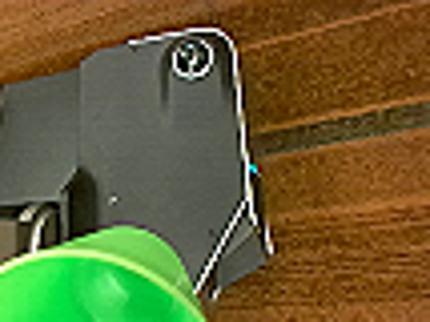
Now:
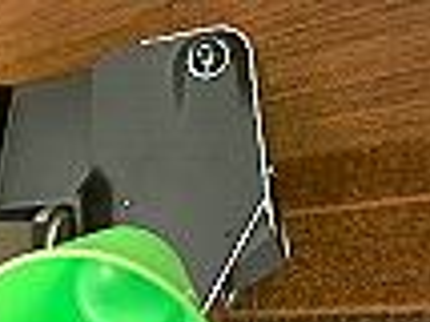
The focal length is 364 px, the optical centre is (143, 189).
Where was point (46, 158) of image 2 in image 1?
[31, 154]
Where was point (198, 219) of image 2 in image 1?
[185, 218]
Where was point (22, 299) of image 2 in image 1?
on the gripper
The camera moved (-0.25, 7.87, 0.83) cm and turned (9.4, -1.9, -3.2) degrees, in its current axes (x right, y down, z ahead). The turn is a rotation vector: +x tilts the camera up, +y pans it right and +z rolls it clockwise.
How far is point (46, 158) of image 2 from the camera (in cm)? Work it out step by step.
Same point in image 1: (31, 154)
Lens distortion: small
With the camera's turn undone = (31, 154) rotated by (-9.4, 1.9, 3.2) degrees = (45, 208)
Shift in y = 208 - 158 = 50 px
Pixels from centre = 208 - 189 = 19 px
Depth = (focal length · move down - pixels from centre · move ahead) / shift = (364 · 7.87 - 19 · 0.83) / 50 = (2864.68 - 15.77) / 50 = 2848.91 / 50 = 57.0 cm
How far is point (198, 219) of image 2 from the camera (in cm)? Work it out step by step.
Same point in image 1: (185, 218)
Lens distortion: small
With the camera's turn undone = (185, 218) rotated by (-9.4, 1.9, 3.2) degrees = (195, 282)
Shift in y = 282 - 219 = 63 px
Pixels from centre = 282 - 189 = 93 px
Depth = (focal length · move down - pixels from centre · move ahead) / shift = (364 · 7.87 - 93 · 0.83) / 63 = (2864.68 - 77.19) / 63 = 2787.49 / 63 = 44.2 cm
